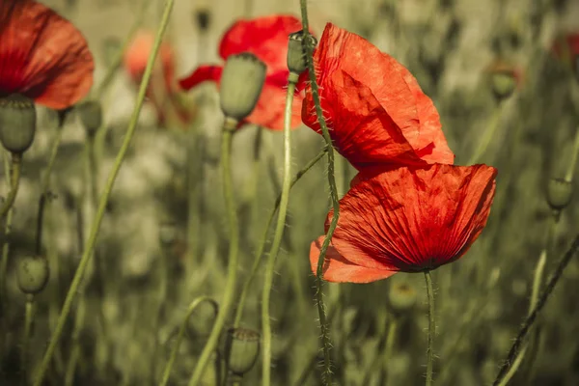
### I need the length of the red poppy flower at (x=406, y=222). Use millimeters.
60

### Say the depth of the red poppy flower at (x=406, y=222). Use millimeters.
328

